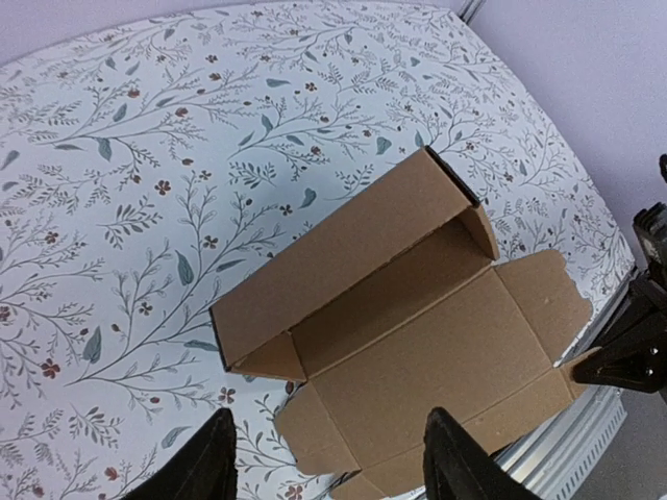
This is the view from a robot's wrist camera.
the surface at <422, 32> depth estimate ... 594 mm
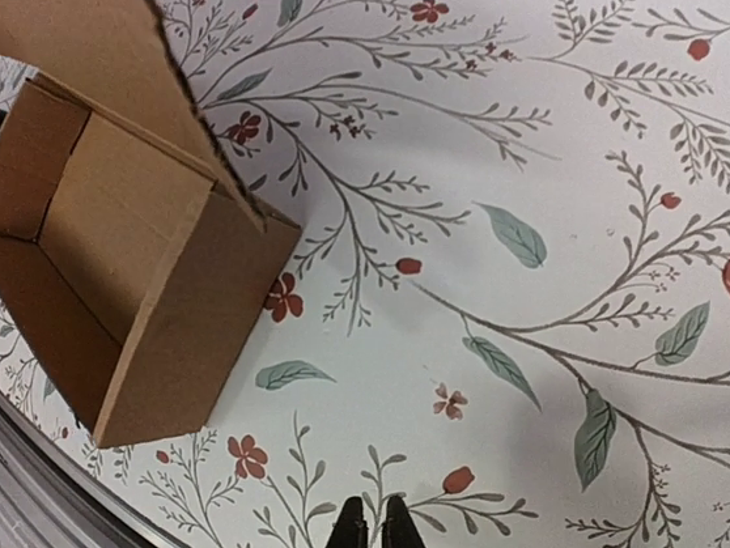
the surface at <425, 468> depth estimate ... 132 mm
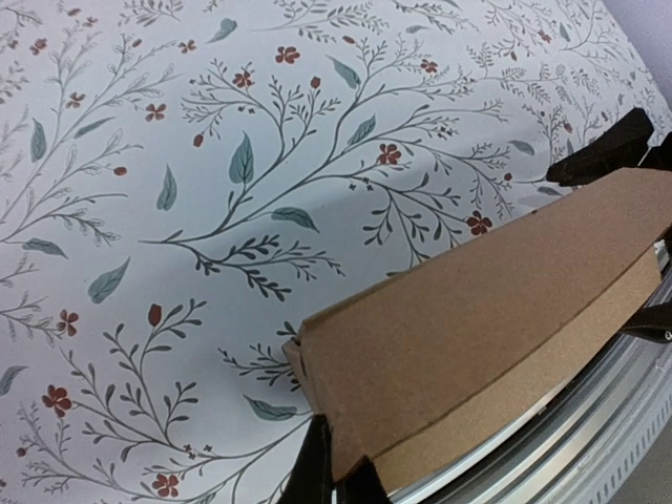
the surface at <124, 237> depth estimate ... 174 mm
